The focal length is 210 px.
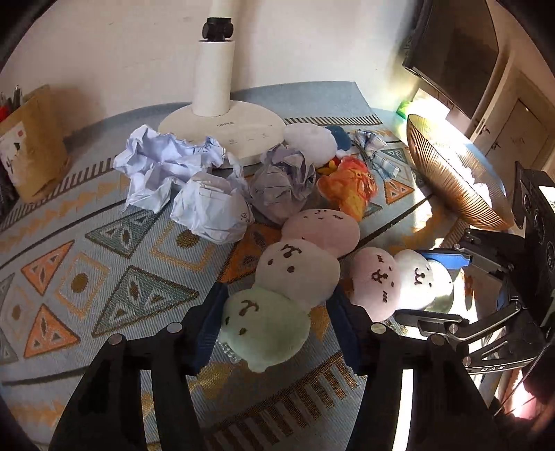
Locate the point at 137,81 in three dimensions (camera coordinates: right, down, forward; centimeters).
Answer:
(-18.6, -20.3, 18.9)

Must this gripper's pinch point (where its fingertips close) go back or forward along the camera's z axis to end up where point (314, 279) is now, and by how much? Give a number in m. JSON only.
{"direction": "back", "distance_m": 0.027}

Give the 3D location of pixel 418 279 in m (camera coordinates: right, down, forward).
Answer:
(0.111, 0.037, 0.135)

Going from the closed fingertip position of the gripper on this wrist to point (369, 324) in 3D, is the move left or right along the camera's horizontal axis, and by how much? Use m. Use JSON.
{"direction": "right", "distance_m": 0.040}

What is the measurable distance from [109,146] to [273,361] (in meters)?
0.288

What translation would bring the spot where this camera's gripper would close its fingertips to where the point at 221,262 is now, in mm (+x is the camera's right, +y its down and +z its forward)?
(-37, -13, 12)

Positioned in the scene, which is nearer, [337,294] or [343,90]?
[337,294]

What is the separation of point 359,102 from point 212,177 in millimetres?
410

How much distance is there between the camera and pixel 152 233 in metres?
0.144

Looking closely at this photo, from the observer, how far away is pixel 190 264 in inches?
5.40

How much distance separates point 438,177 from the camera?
0.211m

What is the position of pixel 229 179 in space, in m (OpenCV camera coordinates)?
(-0.030, -0.034, 0.136)

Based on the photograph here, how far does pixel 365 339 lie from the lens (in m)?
0.070

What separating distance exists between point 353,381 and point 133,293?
0.157 meters

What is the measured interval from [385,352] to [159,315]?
12.4 centimetres

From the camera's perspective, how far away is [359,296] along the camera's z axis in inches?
4.83

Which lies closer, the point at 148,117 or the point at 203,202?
the point at 203,202

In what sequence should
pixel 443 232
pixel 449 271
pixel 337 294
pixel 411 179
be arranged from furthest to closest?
pixel 411 179, pixel 443 232, pixel 449 271, pixel 337 294

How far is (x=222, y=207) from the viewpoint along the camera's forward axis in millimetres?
124

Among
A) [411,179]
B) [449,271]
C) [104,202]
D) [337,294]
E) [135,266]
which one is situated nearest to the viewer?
[337,294]

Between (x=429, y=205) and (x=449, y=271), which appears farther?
(x=429, y=205)

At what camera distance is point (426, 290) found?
131 millimetres

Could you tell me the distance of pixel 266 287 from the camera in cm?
10.7

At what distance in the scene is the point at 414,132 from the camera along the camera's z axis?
0.228 meters

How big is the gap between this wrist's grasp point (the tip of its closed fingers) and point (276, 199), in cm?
5.7

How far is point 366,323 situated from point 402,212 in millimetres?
184

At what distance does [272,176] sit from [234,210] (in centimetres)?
3.4
